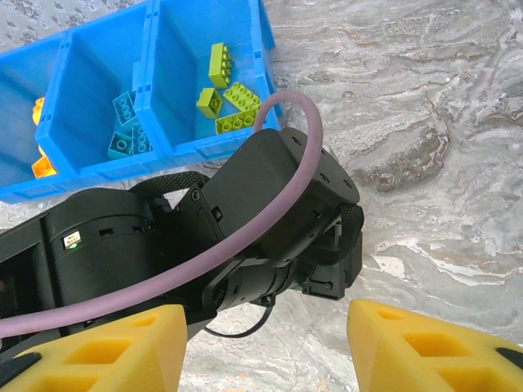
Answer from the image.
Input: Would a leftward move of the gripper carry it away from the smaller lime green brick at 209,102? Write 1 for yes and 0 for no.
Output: 0
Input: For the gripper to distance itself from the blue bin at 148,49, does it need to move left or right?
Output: right
